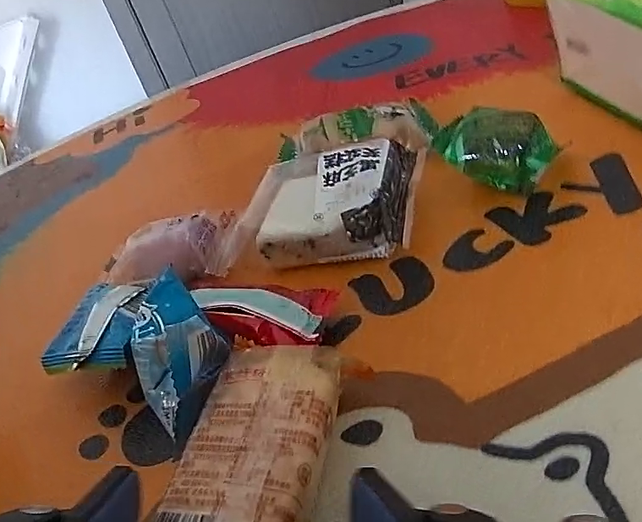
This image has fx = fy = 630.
**Question:** From where the camera stands, is the pink packet seen at (178, 237) or the long biscuit packet seen at (255, 475) closer?
**Answer:** The long biscuit packet.

**Question:** Checking: how far is the green sweet seen at (500, 144) from the orange mat seen at (521, 296)? No need to be exact.
**Answer:** 7 cm.

**Question:** what is distance between the red wrapper seen at (267, 313) and the pink packet seen at (178, 237)
No need to be exact.
**Answer:** 7 cm.

**Question:** From this vantage point, how far off is the green sweet seen at (500, 144)? No need to be exact.
**Answer:** 24 cm.

**Question:** I want to know how far the red wrapper seen at (267, 313) is from the camera. No need to be exact.
**Answer:** 21 cm.

